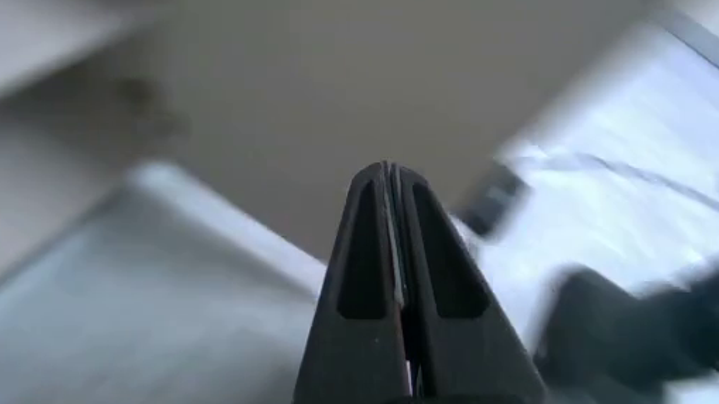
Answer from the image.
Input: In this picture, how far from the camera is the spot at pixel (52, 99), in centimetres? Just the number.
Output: 67.4
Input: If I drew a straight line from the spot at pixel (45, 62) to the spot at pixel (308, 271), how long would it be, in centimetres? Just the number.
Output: 54.6
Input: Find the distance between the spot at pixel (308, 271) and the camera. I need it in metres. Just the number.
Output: 0.838
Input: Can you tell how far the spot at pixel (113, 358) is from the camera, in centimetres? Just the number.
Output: 67.5
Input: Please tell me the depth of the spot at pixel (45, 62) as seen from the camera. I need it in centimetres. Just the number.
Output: 38.0
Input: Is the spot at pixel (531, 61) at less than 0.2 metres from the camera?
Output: No.
